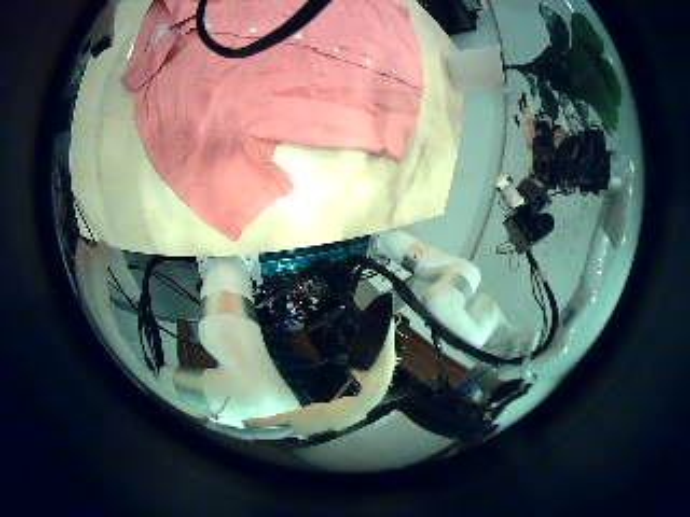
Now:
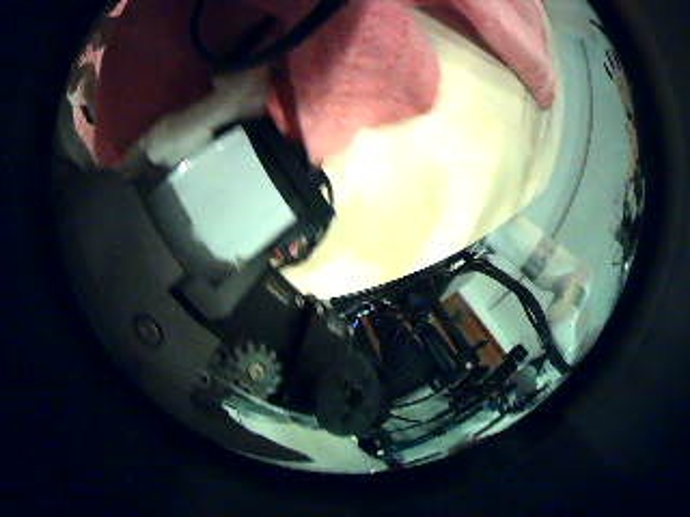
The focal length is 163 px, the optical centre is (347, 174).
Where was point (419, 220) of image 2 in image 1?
[299, 212]
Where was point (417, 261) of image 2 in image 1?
[304, 237]
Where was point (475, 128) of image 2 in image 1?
[322, 176]
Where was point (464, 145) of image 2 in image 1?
[316, 182]
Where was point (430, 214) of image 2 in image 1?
[304, 210]
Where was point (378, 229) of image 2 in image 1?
[280, 212]
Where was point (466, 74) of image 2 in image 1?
[316, 157]
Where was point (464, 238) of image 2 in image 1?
[335, 231]
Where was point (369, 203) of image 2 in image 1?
[276, 200]
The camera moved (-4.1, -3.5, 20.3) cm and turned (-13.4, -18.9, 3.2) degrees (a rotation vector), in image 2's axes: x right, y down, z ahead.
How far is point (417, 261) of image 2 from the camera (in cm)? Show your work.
Same point in image 1: (304, 237)
Lens distortion: too large to triangulate
Depth by eye ≈ 14.4 cm
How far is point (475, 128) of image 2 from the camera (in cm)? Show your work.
Same point in image 1: (322, 176)
Lens distortion: too large to triangulate
Depth by eye ≈ 9.7 cm
